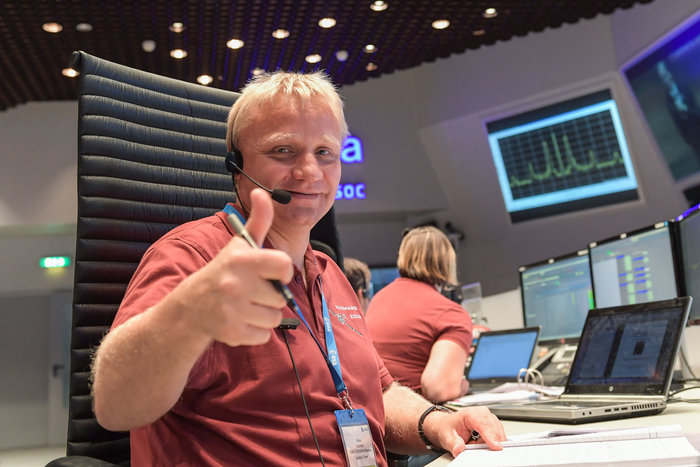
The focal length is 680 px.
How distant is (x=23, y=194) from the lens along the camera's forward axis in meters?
7.69

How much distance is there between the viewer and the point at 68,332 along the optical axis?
348 inches

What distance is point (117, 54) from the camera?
6.64 m

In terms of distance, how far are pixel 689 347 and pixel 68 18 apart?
5.46 metres

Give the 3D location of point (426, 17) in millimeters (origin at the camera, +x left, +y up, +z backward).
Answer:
(-706, 1993, -6301)

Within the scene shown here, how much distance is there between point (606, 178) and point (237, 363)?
20.8 feet

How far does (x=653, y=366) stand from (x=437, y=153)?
6519 mm

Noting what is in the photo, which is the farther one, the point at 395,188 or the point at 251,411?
the point at 395,188

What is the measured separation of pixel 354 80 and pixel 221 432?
7.30 metres

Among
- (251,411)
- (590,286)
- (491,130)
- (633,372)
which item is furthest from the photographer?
(491,130)

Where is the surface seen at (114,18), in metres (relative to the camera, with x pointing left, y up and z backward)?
(2.01, 1.84, -5.84)

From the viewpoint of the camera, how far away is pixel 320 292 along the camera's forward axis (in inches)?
52.4

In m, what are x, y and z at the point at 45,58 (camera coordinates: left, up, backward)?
(2.96, 1.70, -6.65)

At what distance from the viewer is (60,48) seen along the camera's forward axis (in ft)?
21.0

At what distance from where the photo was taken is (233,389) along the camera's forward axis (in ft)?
3.61

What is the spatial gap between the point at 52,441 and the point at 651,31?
26.6ft

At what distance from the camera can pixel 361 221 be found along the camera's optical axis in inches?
340

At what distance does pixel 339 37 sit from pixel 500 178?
2.38 m

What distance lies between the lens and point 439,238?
9.58ft

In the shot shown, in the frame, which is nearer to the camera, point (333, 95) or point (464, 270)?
point (333, 95)

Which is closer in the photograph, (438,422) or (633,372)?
(438,422)

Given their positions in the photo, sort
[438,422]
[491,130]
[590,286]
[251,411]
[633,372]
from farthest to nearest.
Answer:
[491,130] → [590,286] → [633,372] → [438,422] → [251,411]

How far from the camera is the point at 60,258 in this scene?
830 cm
